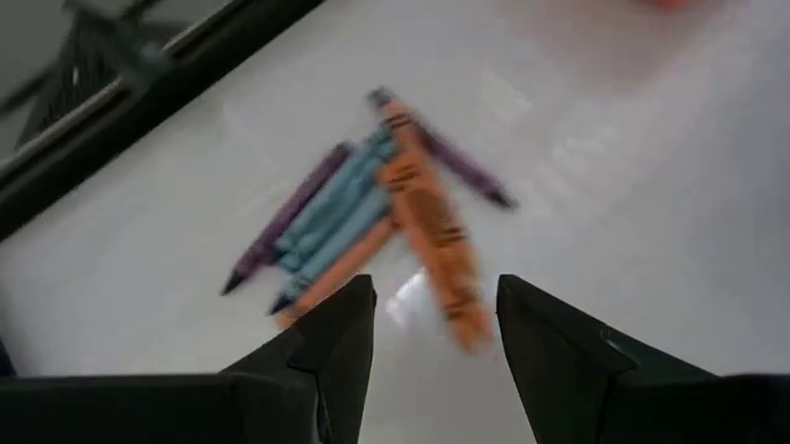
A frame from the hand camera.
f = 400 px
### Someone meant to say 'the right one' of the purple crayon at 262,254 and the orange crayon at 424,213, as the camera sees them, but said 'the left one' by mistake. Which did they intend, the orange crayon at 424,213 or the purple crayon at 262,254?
The orange crayon.

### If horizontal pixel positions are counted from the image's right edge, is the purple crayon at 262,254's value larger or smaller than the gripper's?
Larger.

